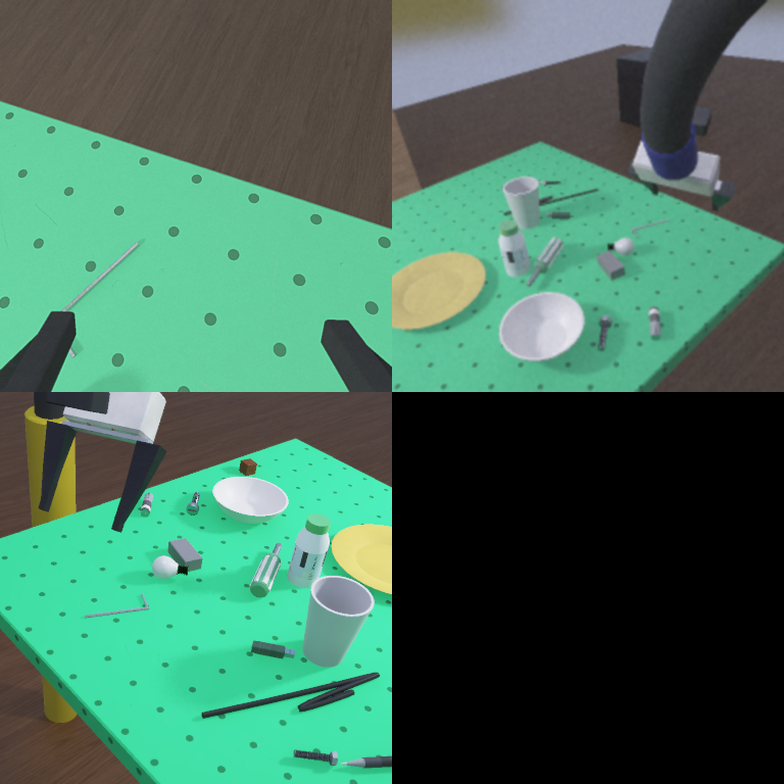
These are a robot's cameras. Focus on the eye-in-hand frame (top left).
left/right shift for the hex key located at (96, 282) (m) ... left 0.065
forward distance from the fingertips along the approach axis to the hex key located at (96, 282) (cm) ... 9.0
